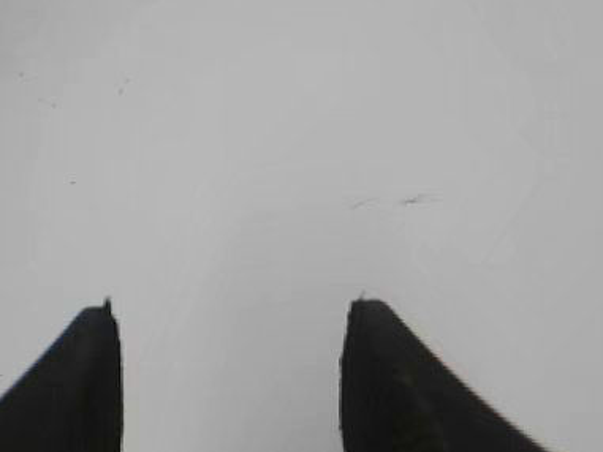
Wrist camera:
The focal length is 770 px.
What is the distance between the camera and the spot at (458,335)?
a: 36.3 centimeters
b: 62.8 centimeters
a
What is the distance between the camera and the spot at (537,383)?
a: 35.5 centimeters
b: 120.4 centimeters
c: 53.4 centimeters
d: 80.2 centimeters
a
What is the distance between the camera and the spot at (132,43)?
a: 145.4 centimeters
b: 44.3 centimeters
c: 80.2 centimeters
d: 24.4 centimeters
b
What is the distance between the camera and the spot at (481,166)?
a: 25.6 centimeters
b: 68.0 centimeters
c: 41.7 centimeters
c
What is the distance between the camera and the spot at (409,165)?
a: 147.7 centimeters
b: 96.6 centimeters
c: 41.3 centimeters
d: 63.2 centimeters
c
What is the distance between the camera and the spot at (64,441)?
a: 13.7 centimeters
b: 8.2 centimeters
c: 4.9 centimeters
b
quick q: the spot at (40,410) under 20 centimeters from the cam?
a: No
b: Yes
b
